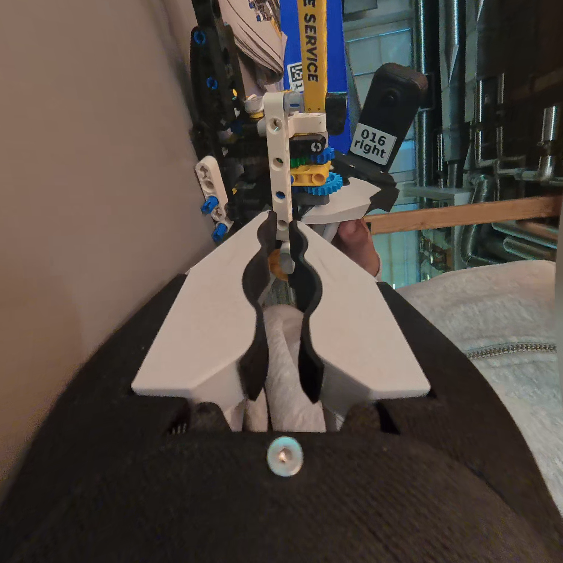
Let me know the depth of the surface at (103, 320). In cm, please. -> approx. 8cm
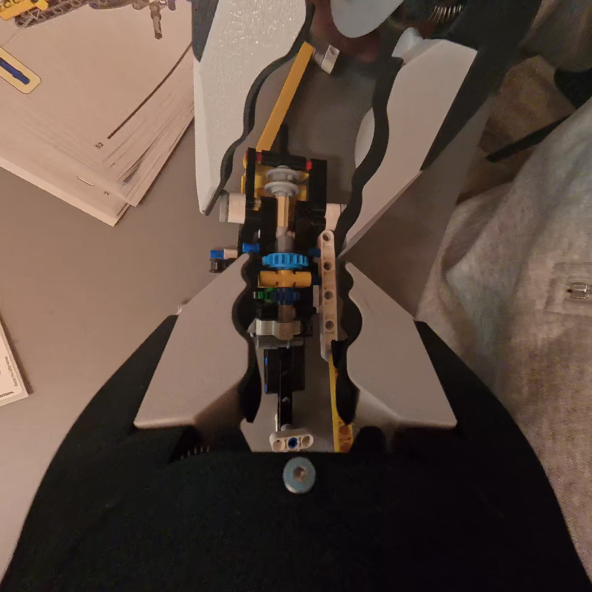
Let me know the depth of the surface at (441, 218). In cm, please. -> approx. 22cm
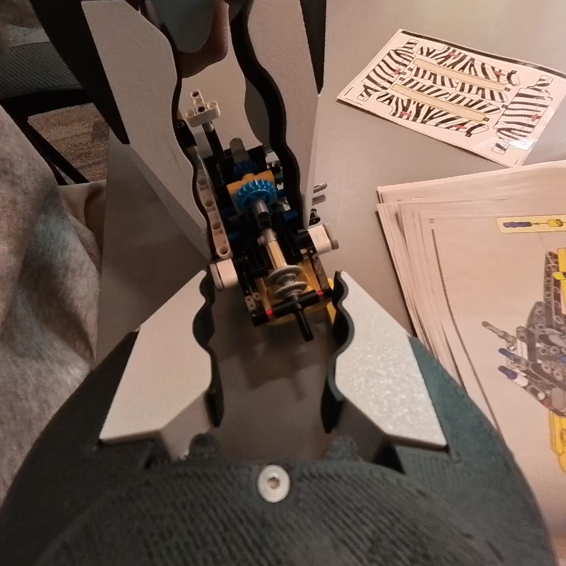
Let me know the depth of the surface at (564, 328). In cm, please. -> approx. 14cm
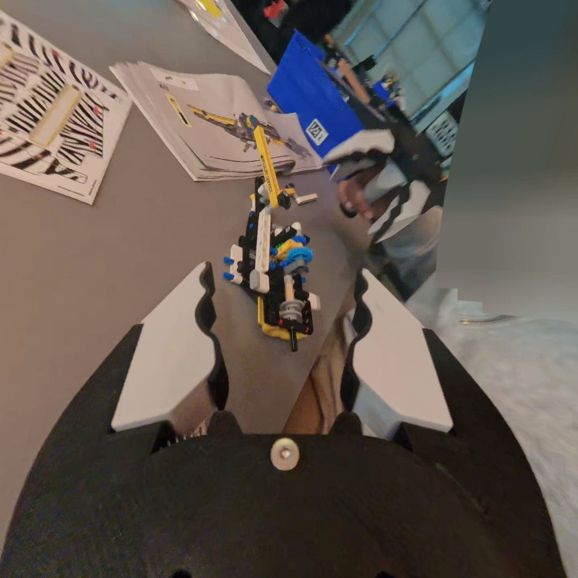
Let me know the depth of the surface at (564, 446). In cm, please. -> approx. 17cm
